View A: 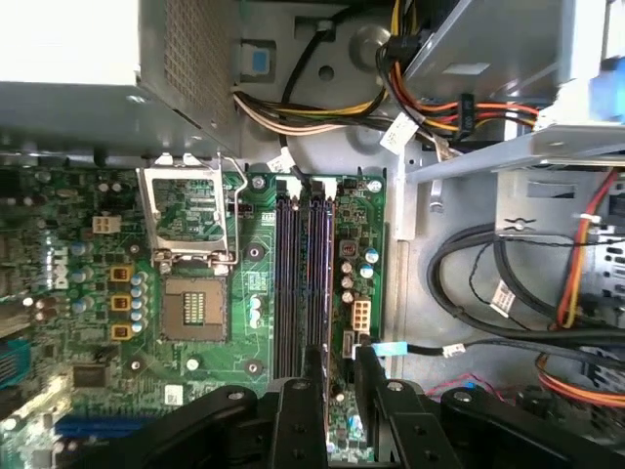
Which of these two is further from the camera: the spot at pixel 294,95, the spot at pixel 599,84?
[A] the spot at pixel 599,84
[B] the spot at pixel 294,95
B
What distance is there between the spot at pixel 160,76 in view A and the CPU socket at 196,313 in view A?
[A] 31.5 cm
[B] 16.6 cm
B
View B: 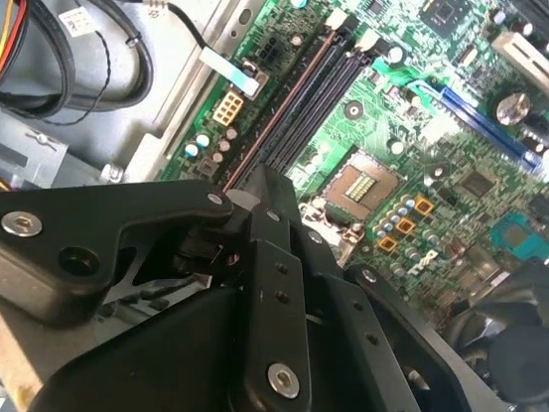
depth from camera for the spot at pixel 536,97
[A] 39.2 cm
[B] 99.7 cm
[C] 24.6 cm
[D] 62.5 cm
C
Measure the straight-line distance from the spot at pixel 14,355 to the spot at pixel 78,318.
1.1 cm
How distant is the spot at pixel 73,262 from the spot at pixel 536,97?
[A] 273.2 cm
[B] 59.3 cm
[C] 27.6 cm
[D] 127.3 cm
C
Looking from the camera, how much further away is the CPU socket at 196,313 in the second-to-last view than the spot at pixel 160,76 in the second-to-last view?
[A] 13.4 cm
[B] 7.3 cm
A
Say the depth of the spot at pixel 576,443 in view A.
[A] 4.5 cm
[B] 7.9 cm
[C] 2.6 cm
B
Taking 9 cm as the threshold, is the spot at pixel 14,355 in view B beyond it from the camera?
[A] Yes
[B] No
B
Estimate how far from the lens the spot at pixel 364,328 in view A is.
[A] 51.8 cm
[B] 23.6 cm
B
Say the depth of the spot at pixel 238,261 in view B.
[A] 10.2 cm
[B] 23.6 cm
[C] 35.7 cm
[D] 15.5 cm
A
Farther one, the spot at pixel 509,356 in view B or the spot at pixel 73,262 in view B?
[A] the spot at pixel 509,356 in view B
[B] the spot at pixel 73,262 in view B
A
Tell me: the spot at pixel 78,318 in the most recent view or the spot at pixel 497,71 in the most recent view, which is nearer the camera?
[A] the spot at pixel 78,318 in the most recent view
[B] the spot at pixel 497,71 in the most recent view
A
